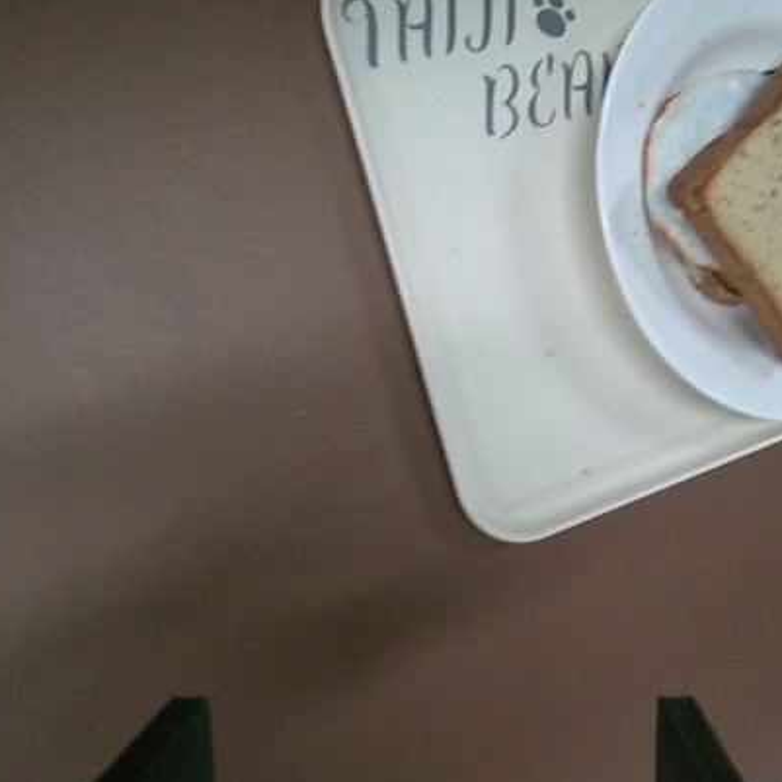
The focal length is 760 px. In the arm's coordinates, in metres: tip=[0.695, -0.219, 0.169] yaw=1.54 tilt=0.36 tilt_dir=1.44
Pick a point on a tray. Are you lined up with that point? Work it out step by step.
Tray: at (498, 342)
Spot straight below the gripper: (320, 528)
Offset right in the picture ≈ 0.085 m
Offset up in the picture ≈ 0.079 m
Picture right, in the arm's axes = (cos(yaw), sin(yaw)) = (cos(1.54), sin(1.54)) = (0.031, 1.000)
Picture up, in the arm's axes = (-sin(yaw), cos(yaw)) = (-1.000, 0.031)
Move = offset right × picture right + offset up × picture up = 0.085 × (0.031, 1.000) + 0.079 × (-1.000, 0.031) = (-0.076, 0.087) m
Goal = tip + move = (0.695, -0.219) + (-0.076, 0.087) = (0.619, -0.132) m
Distance to move = √((-0.076)² + 0.087²) = 0.116 m
Lined up (within 0.02 m)? 0.116 ≥ 0.02, so no
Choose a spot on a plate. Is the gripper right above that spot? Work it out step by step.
Plate: at (714, 32)
Spot straight below the gripper: (320, 528)
Offset right in the picture ≈ 0.184 m
Offset up in the picture ≈ 0.218 m
Picture right, in the arm's axes = (cos(yaw), sin(yaw)) = (cos(1.54), sin(1.54)) = (0.031, 1.000)
Picture up, in the arm's axes = (-sin(yaw), cos(yaw)) = (-1.000, 0.031)
Move = offset right × picture right + offset up × picture up = 0.184 × (0.031, 1.000) + 0.218 × (-1.000, 0.031) = (-0.212, 0.191) m
Goal = tip + move = (0.695, -0.219) + (-0.212, 0.191) = (0.483, -0.028) m
Distance to move = √((-0.212)² + 0.191²) = 0.285 m
Lined up (within 0.02 m)? 0.285 ≥ 0.02, so no
